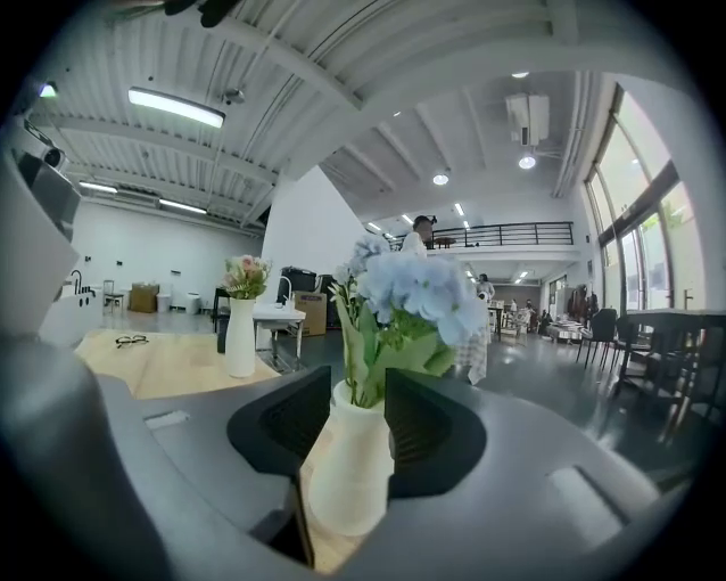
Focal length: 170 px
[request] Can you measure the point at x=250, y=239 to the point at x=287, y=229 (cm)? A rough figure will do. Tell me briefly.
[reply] Measured point to point, the point at x=250, y=239 and the point at x=287, y=229 are 327 centimeters apart.
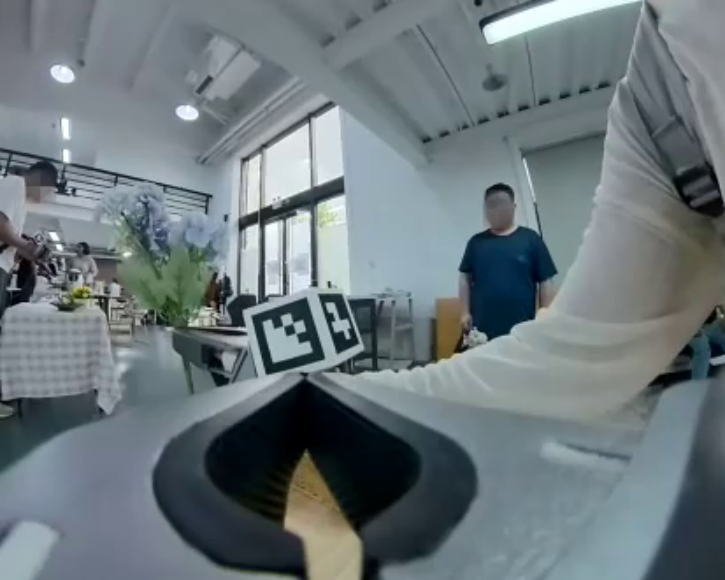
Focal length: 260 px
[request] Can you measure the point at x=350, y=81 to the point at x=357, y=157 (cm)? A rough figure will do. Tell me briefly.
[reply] Measured point to point, the point at x=350, y=81 and the point at x=357, y=157 are 199 centimeters apart.
